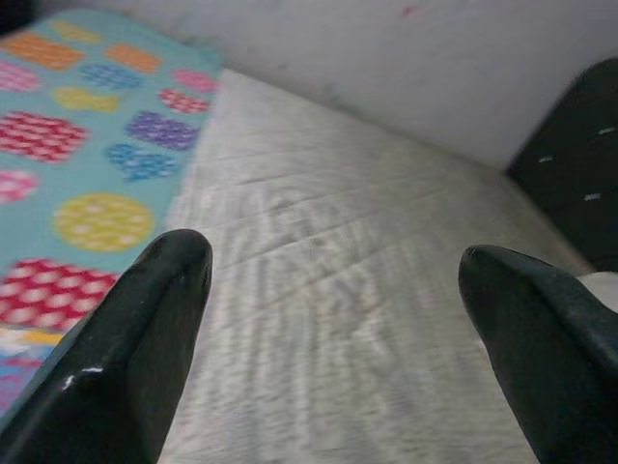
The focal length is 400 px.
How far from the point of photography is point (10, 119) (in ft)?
2.151

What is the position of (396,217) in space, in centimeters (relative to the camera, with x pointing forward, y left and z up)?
(95.4, -20.3, 4.0)

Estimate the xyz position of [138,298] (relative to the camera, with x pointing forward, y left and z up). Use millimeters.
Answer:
(67, 30, -11)

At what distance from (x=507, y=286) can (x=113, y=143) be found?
0.779 metres

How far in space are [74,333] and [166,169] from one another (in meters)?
0.720

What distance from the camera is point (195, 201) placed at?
2.273ft

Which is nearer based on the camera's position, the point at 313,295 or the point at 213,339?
the point at 213,339

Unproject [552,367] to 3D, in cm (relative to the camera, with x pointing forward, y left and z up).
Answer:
(6.7, -4.1, -2.3)

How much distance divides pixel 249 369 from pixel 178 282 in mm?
442

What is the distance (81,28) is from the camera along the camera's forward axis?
3.329 feet

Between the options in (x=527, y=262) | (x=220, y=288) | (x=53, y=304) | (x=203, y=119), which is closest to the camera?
(x=527, y=262)

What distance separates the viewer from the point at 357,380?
21.22 inches

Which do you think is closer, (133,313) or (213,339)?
(133,313)

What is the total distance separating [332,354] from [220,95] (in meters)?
0.810

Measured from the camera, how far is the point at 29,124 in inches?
26.25

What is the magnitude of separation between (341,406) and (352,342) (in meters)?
0.108

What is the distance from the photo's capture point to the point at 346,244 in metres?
0.778

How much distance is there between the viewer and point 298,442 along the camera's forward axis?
0.441 m

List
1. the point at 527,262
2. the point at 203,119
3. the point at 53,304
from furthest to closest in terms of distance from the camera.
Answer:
1. the point at 203,119
2. the point at 53,304
3. the point at 527,262

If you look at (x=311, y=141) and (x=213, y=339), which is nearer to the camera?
(x=213, y=339)

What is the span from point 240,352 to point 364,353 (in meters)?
0.188

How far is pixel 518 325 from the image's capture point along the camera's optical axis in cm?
7.7

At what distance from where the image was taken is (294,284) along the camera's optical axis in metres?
0.633
